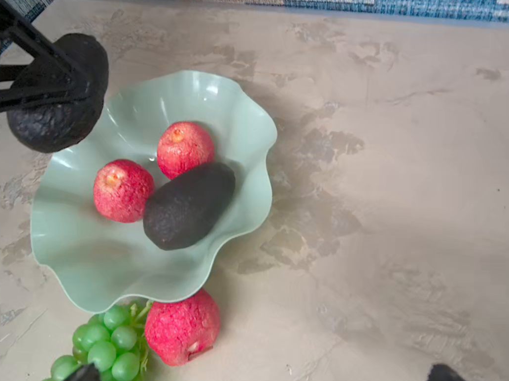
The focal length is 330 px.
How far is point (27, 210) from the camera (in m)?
0.390
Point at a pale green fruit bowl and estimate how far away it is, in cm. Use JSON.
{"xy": [106, 263], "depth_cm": 29.6}
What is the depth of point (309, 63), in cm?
41.0
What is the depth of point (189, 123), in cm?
32.8
